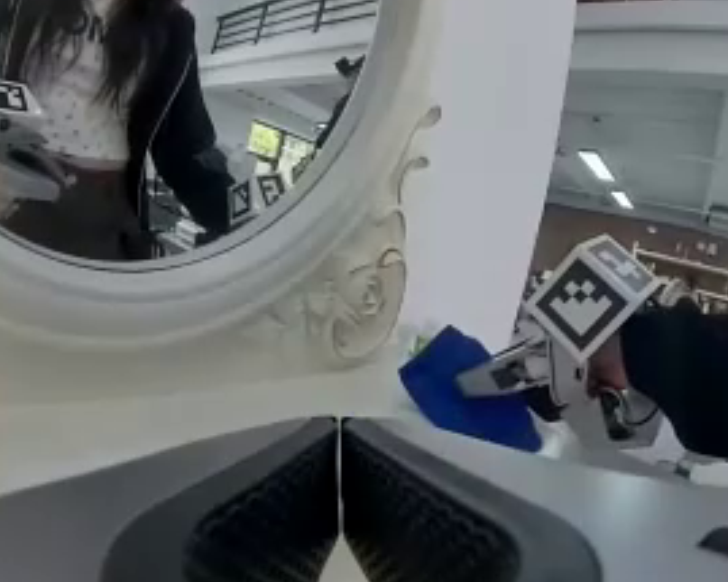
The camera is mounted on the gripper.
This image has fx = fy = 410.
- the spot at (258, 355) depth from viewpoint: 15 inches.
- distance from the spot at (258, 355) to the cloth @ (442, 369): 7 inches.
- real distance the spot at (488, 101) to the spot at (658, 123): 147 inches.
- camera-to-cloth @ (442, 369) distance: 17 inches.
- further back: the spot at (694, 142) or the spot at (447, 575): The spot at (694, 142).
- nearer of the spot at (658, 123) and the spot at (488, 101): The spot at (488, 101).
- dist the spot at (193, 450) to the spot at (434, 77): 18 inches.
- the spot at (193, 450) camera distance: 3 inches.
